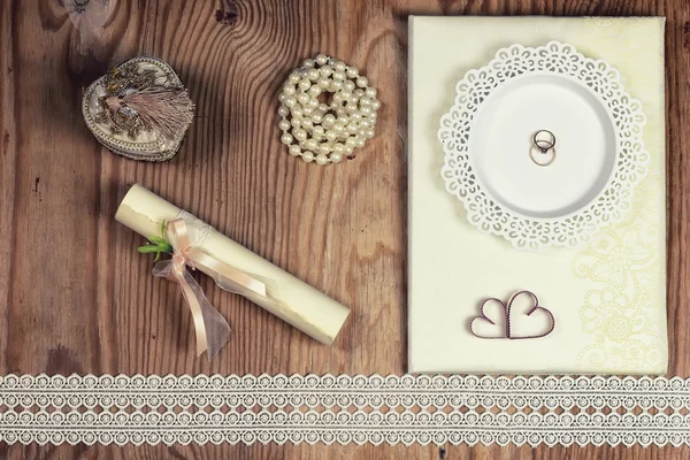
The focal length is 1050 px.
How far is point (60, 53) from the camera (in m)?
0.828
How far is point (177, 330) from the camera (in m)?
0.817
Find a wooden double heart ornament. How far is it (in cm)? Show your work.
Location: (513, 319)
Endpoints: (470, 322), (552, 315)
Size in the image = sqrt((552 - 470)^2 + (322 - 315)^2) = 82 px
True size: about 6.3 cm
Distance = focal length * true size / size in the image = 1050 * 6.3 / 82 = 80.7 cm
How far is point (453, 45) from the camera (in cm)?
81.7
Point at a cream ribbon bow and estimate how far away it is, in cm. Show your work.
Location: (194, 293)
Endpoints: (174, 220), (227, 340)
Size in the image = sqrt((227 - 174)^2 + (340 - 220)^2) = 131 px
True size: about 9.8 cm
Distance = focal length * true size / size in the image = 1050 * 9.8 / 131 = 78.5 cm
